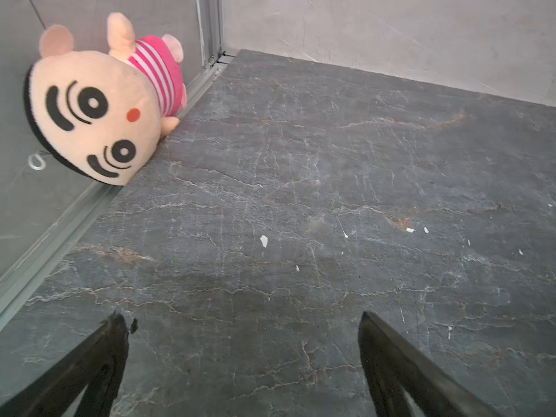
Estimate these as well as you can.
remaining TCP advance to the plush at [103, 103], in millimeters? 149 millimeters along the approach axis.
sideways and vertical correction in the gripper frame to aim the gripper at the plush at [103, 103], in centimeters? Go 11.9 centimeters to the left and 6.7 centimeters up.
